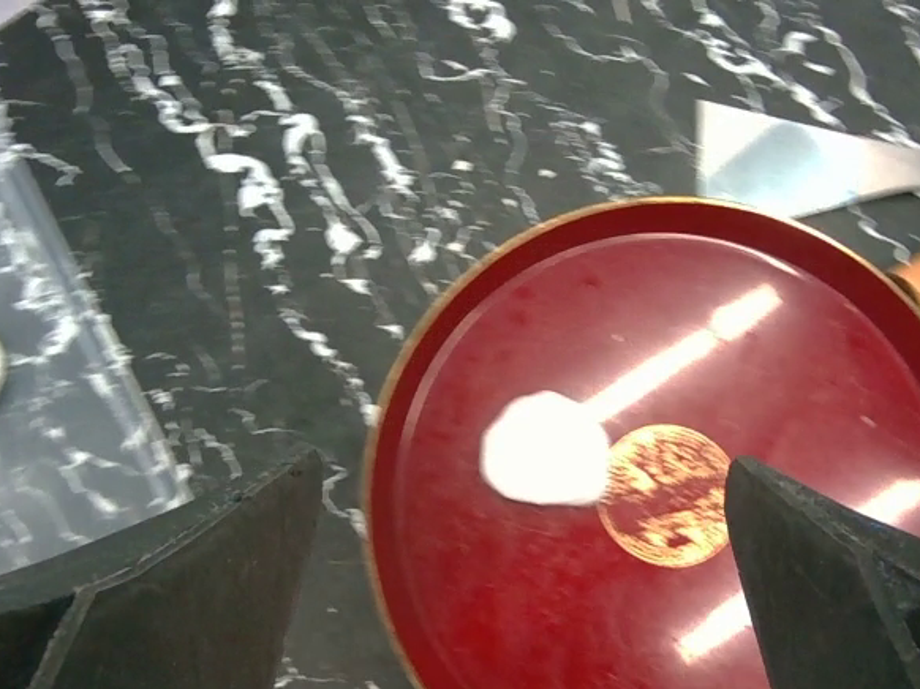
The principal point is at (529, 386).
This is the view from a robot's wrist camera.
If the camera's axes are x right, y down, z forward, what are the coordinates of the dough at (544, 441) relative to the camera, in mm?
(7, 28, 347)
